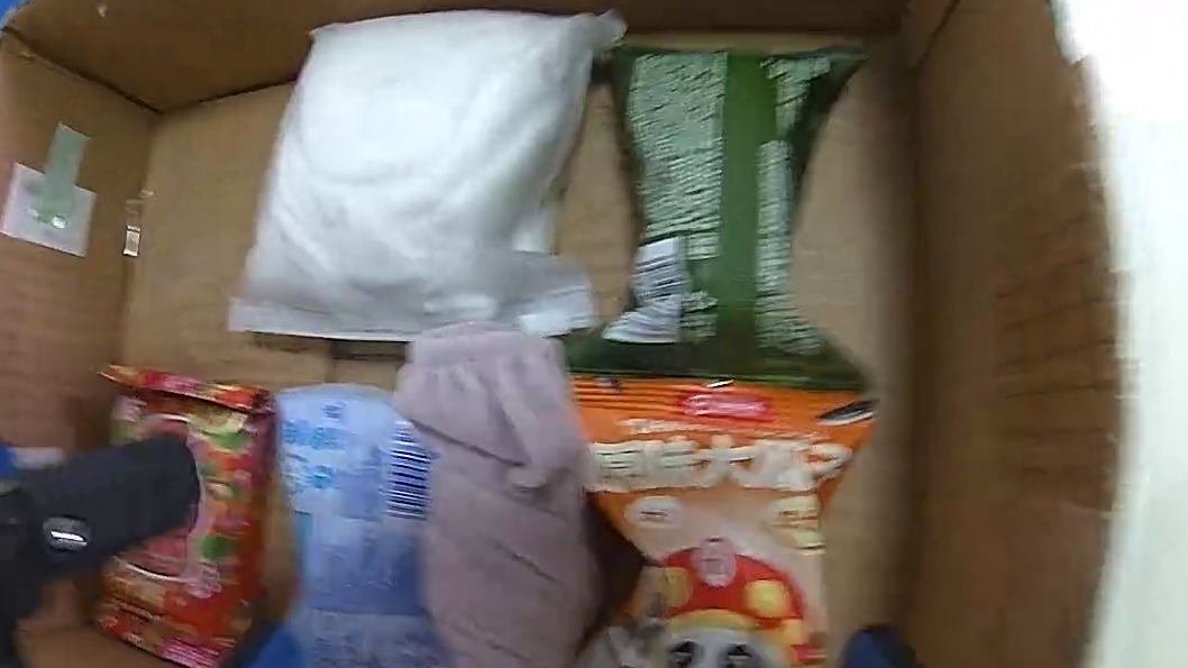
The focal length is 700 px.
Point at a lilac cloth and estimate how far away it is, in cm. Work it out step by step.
Position in the image: (509, 573)
Endpoints: (421, 542), (586, 538)
Apparent span = √((586 − 421)² + (542 − 538)²) = 165 px
Real span ≈ 4.7 cm
Distance from the camera = focal length × real span / apparent span = 700 × 4.7 / 165 = 19.9 cm
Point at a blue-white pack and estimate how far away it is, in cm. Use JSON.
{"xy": [353, 460], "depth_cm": 20.2}
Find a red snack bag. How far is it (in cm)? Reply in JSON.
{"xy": [184, 593], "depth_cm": 22.0}
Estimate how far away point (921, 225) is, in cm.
19.5
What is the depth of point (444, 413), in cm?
18.2
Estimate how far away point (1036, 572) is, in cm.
12.1
